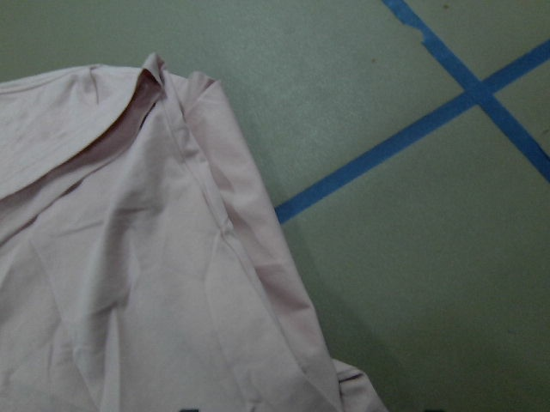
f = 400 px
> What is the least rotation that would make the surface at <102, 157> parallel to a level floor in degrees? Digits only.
8
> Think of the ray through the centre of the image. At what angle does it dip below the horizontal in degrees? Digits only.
70
